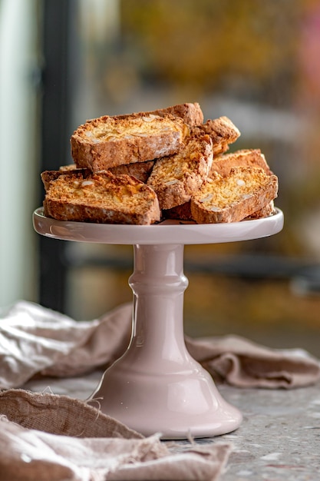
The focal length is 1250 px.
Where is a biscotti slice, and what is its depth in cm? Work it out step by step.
Location: (100, 199)
Endpoints: (45, 196), (157, 204)
Size in the image = √((157 − 45)² + (204 − 196)²) = 112 px
True size ≈ 8.1 cm
Depth = focal length × true size ÷ size in the image = 1250 × 8.1 ÷ 112 = 90.4 cm
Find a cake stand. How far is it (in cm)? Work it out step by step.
Location: (160, 328)
Endpoints: (150, 227), (176, 439)
Size in the image = √((176 − 150)² + (439 − 227)²) = 214 px
True size ≈ 16.0 cm
Depth = focal length × true size ÷ size in the image = 1250 × 16.0 ÷ 214 = 93.5 cm
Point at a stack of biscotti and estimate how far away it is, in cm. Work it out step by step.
Location: (159, 172)
Endpoints: (41, 174), (272, 172)
Size in the image = √((272 − 41)² + (174 − 172)²) = 231 px
True size ≈ 17.0 cm
Depth = focal length × true size ÷ size in the image = 1250 × 17.0 ÷ 231 = 92.0 cm
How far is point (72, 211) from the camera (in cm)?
89.5
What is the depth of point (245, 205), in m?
0.909
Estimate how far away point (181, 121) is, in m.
0.960
